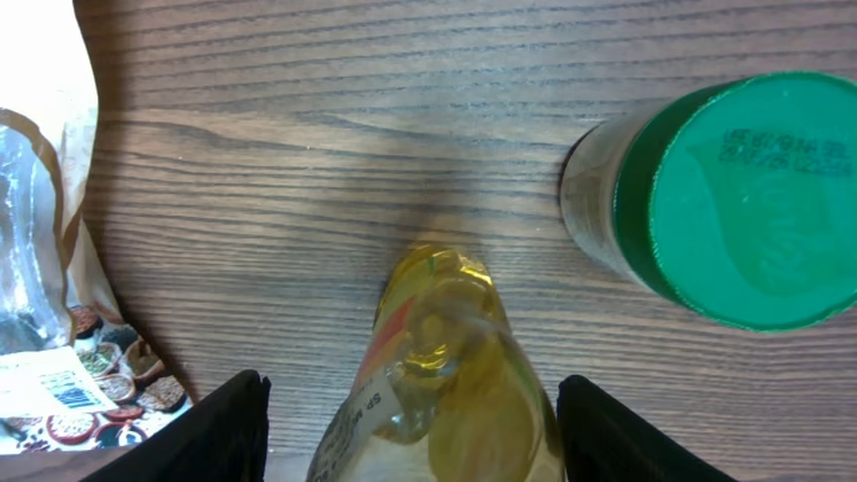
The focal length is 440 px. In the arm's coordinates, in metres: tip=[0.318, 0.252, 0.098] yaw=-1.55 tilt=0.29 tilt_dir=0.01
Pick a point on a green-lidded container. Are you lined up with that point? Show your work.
Green-lidded container: at (710, 196)
Spot straight below the gripper: (423, 398)
Gap right in the picture ≈ 0.072 m
Gap up in the picture ≈ 0.044 m
Picture right, in the arm's axes = (cos(yaw), sin(yaw)) = (cos(-1.55), sin(-1.55)) = (0.021, -1.000)
Picture up, in the arm's axes = (-sin(yaw), cos(yaw)) = (1.000, 0.021)
Move = gap right × picture right + gap up × picture up = 0.072 × (0.021, -1.000) + 0.044 × (1.000, 0.021) = (0.046, -0.071) m
New position = tip + move = (0.318, 0.252) + (0.046, -0.071) = (0.364, 0.181) m
Distance to move = √(0.046² + (-0.071)²) = 0.085 m
Lined up (within 0.02 m)? 0.085 ≥ 0.02, so no
